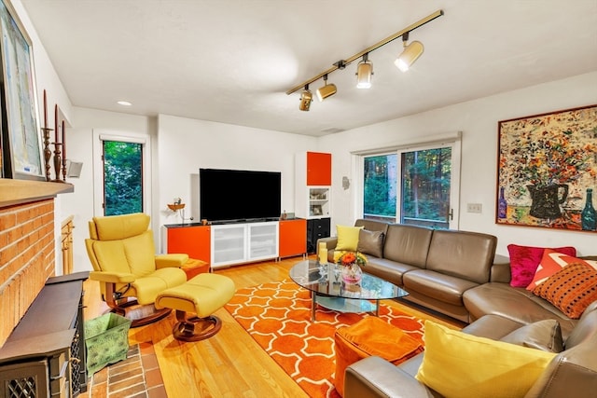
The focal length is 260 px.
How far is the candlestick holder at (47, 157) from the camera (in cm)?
166.8
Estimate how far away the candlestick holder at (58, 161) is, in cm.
184.5
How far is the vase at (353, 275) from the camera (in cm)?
266.8
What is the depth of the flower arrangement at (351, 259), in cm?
267.6
